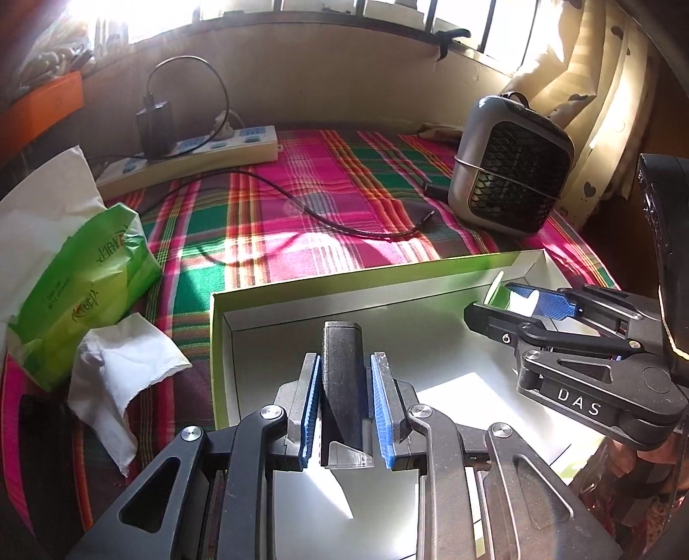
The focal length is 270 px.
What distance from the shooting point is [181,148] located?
0.249m

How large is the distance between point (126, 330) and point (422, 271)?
0.182 m

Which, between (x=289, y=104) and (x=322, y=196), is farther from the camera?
(x=289, y=104)

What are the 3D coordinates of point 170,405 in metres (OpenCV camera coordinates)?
(-0.092, 0.059, 0.110)

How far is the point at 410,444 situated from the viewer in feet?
0.219

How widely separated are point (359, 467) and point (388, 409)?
0.030 metres

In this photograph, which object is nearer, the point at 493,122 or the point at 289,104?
the point at 493,122

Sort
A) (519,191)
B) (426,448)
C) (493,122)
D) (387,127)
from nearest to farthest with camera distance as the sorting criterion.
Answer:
(426,448) < (493,122) < (519,191) < (387,127)

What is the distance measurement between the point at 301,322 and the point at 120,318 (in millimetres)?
121

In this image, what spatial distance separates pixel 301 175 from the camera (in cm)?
26.2

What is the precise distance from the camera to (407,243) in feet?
0.674

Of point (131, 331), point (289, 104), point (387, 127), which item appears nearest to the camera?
point (131, 331)

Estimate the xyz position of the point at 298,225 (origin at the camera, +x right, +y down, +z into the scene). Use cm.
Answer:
(-3.6, -5.3, 20.2)

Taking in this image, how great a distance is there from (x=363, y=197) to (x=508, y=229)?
149 millimetres

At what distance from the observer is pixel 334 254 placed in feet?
0.608

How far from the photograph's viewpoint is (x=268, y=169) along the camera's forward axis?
0.264 meters

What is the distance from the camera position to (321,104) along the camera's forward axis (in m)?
0.380

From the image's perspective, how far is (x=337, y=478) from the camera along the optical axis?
0.330 feet

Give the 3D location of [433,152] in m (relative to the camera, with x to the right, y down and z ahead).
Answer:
(0.144, -0.225, 0.365)

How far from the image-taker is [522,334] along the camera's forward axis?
105mm

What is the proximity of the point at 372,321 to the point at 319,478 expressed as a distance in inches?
3.65

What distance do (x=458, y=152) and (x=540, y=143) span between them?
0.080m

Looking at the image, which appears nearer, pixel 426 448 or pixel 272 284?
pixel 426 448
